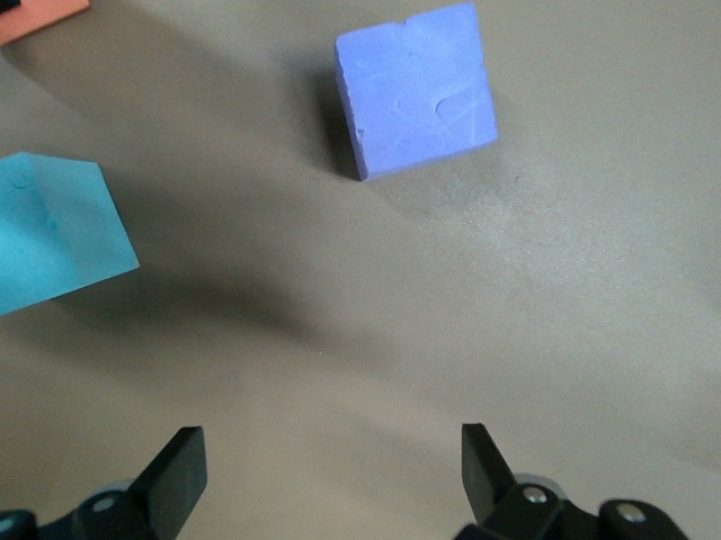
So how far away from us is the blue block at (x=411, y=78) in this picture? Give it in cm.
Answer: Around 18.5 centimetres.
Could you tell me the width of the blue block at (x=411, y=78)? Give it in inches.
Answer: Around 2.5 inches.
